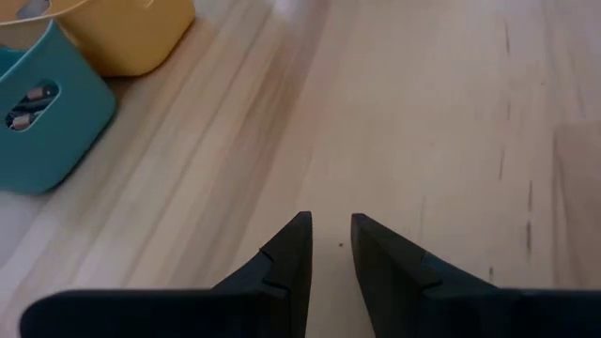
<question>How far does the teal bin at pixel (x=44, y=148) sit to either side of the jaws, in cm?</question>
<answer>left by 15.9 cm</answer>
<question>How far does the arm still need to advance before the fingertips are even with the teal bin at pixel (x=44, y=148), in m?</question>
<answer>around 0.071 m</answer>
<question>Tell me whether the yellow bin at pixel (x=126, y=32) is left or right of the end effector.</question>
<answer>left</answer>
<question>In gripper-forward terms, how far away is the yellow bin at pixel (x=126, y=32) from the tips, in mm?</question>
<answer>around 124 mm</answer>
